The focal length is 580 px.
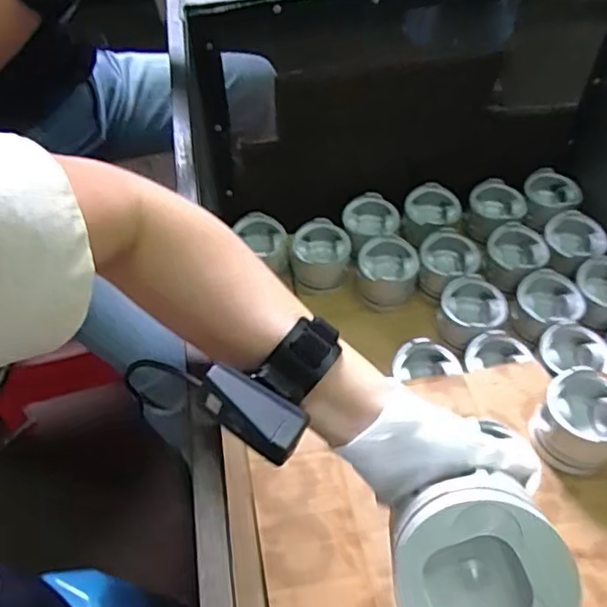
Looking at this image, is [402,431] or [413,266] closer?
[402,431]

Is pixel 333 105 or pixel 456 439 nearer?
pixel 456 439

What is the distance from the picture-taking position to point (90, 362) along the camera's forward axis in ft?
3.342

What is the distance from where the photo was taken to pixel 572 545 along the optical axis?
704 millimetres

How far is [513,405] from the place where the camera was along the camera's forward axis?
0.839 metres

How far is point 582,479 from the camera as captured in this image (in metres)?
0.747

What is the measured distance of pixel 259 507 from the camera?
28.78 inches

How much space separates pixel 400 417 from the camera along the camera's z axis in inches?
14.66

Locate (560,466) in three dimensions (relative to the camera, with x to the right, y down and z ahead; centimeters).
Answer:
(33.1, 21.0, 75.1)

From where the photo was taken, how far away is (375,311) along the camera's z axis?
103.0cm

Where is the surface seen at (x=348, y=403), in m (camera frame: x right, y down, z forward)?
(0.029, 0.064, 0.373)

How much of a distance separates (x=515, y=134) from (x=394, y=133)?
28.3cm

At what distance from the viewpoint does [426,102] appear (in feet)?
3.065

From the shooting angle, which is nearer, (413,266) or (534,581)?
(534,581)

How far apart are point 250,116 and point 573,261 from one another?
2.030ft

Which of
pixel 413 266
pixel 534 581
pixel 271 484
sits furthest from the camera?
pixel 413 266

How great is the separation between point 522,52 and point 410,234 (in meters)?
1.012

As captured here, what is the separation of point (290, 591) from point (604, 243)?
80.0cm

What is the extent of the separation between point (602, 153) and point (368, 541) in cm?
79.5

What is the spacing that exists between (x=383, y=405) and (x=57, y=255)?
21.7 centimetres

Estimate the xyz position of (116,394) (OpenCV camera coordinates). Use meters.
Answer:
(-0.342, 0.165, 1.064)

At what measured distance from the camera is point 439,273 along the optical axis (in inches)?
40.11

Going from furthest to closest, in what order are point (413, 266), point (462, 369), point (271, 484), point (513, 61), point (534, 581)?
point (513, 61), point (413, 266), point (462, 369), point (271, 484), point (534, 581)
